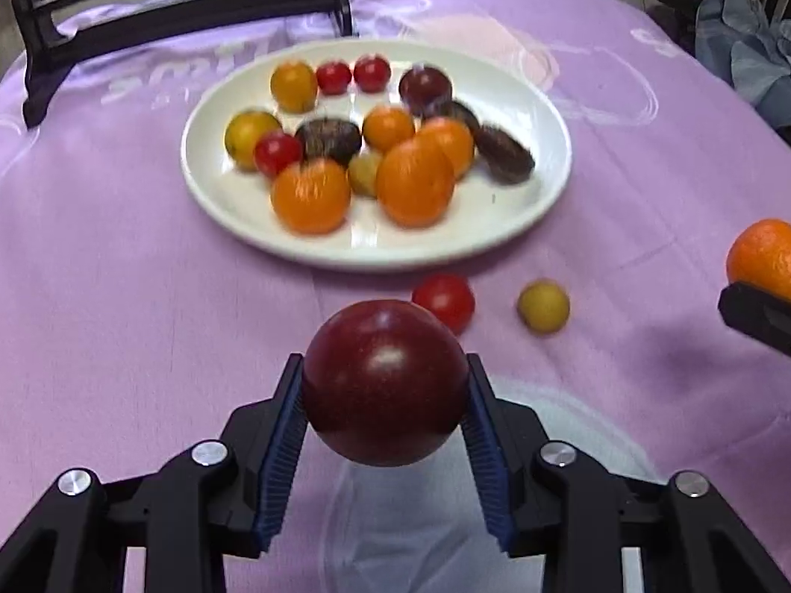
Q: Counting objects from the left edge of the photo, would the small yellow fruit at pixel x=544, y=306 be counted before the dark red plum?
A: no
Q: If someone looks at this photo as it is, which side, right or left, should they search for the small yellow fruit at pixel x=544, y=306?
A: right
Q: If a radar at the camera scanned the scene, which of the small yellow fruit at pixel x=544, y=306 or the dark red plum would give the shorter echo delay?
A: the dark red plum
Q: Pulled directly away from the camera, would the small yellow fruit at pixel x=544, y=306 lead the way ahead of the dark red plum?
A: yes
